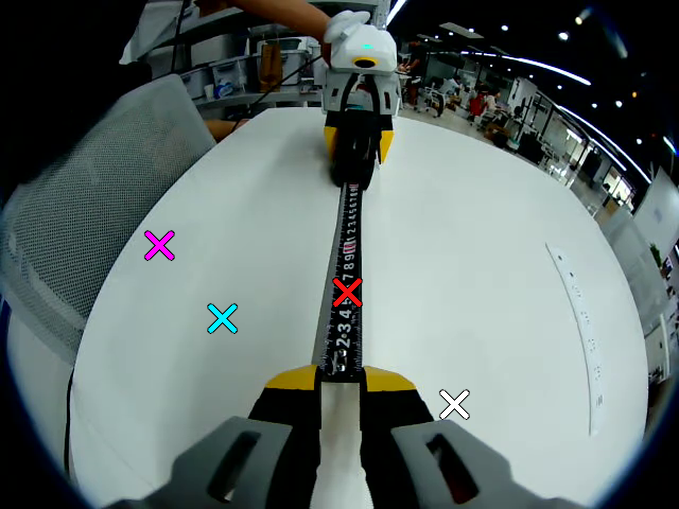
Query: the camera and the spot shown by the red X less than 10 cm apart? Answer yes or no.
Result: no
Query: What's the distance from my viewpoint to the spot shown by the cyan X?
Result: approx. 14.5 cm
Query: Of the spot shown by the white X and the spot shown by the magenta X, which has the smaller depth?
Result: the spot shown by the white X
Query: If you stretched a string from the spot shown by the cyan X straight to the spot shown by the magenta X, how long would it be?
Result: approx. 12.7 cm
